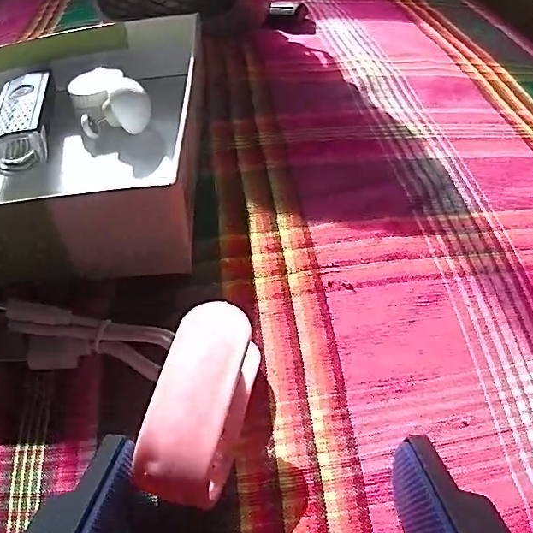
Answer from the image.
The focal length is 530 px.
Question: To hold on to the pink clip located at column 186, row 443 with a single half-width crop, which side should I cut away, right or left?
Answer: right

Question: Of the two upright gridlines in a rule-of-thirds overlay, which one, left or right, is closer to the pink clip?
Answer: left

